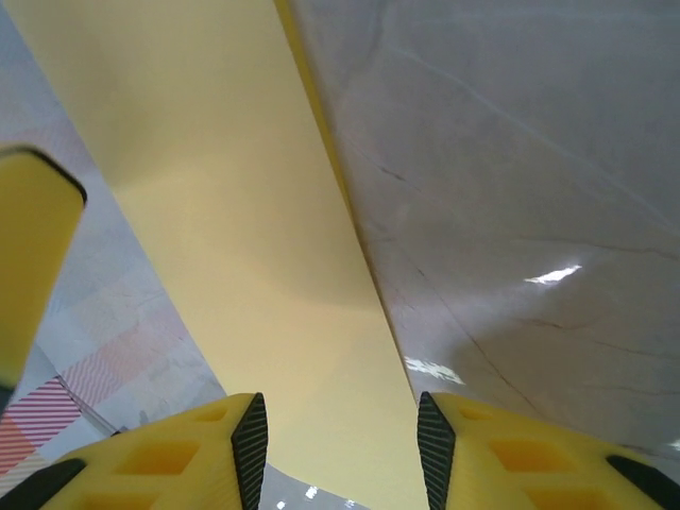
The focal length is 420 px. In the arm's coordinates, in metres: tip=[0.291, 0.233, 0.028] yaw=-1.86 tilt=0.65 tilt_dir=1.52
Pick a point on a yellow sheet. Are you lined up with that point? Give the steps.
Yellow sheet: at (181, 92)
Where the gripper would land if it went straight down: (386, 360)
Offset right in the picture ≈ -0.060 m
Offset up in the picture ≈ 0.058 m
Picture right, in the arm's axes = (cos(yaw), sin(yaw)) = (cos(-1.86), sin(-1.86)) = (-0.285, -0.958)
Picture up, in the arm's axes = (-sin(yaw), cos(yaw)) = (0.958, -0.285)
Move = offset right · picture right + offset up · picture up = -0.060 · (-0.285, -0.958) + 0.058 · (0.958, -0.285) = (0.073, 0.041) m
New position = tip + move = (0.291, 0.233) + (0.073, 0.041) = (0.364, 0.274) m
Length of the move = √(0.073² + 0.041²) = 0.084 m
Lined up (within 0.02 m)? 0.084 ≥ 0.02, so no
